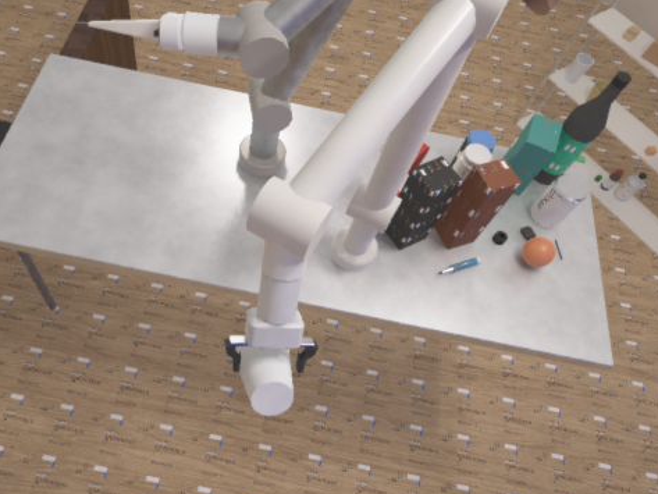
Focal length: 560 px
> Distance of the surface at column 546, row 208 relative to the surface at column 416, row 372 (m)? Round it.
0.9 m
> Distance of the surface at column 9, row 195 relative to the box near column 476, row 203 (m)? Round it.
1.0 m
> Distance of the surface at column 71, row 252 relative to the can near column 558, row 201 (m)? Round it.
1.1 m
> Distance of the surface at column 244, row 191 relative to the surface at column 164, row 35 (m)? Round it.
0.4 m
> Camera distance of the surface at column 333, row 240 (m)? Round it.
1.2 m
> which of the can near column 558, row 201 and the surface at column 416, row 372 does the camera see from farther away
the surface at column 416, row 372
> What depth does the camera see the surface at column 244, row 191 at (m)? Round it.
1.3 m
